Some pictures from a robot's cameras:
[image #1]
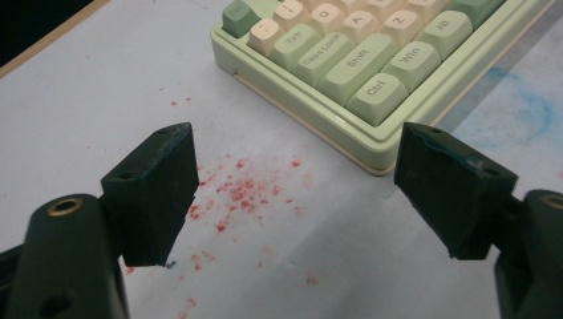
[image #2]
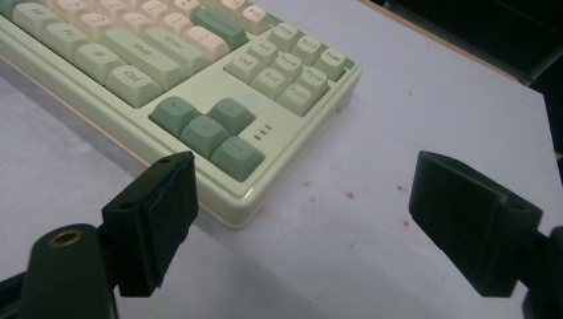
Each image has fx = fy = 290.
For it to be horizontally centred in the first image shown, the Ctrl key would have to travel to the left.
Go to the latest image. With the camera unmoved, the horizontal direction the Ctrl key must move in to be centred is right.
